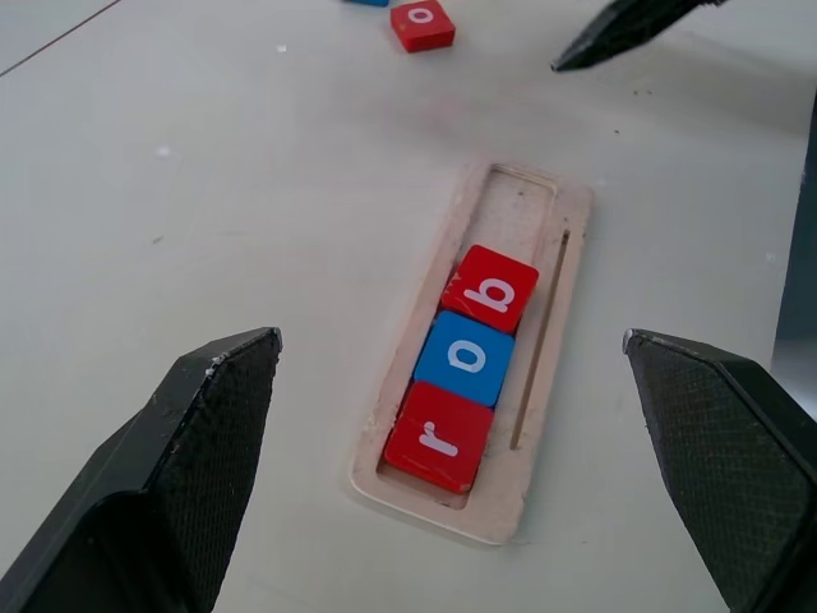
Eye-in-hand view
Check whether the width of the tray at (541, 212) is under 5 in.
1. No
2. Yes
2.
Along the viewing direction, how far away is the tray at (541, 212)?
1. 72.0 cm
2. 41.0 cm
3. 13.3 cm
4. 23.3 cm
4.
